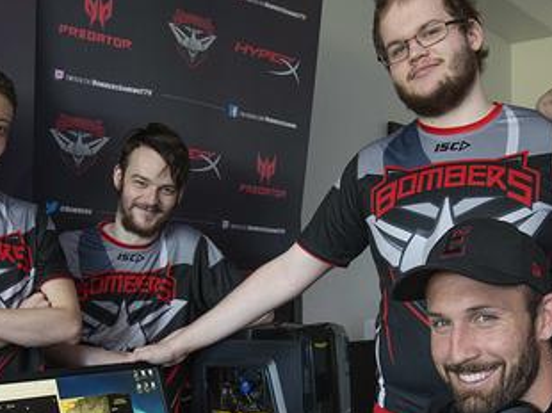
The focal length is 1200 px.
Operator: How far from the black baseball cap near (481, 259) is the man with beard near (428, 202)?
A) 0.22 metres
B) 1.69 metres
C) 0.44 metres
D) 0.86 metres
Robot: C)
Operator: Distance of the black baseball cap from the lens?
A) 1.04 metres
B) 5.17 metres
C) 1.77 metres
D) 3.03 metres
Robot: C)
